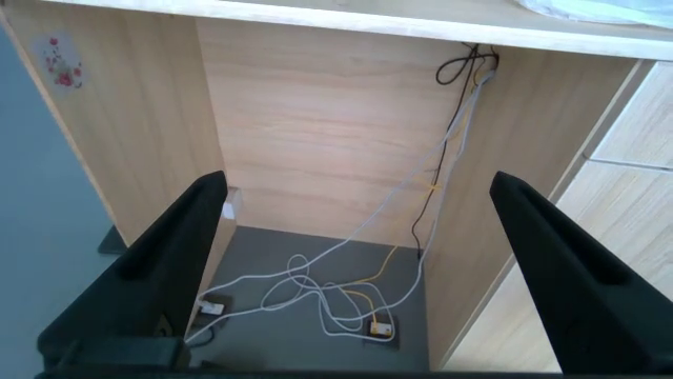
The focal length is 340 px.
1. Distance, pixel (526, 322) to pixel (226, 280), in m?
Close to 0.898 meters.
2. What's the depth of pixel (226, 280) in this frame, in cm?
Pixel (226, 280) sits about 118.5 centimeters away.
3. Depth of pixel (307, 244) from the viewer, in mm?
1288 millimeters from the camera.
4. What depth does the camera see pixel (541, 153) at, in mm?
The camera is 563 millimeters from pixel (541, 153).
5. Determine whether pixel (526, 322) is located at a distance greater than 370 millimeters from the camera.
yes
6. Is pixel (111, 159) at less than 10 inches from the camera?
no
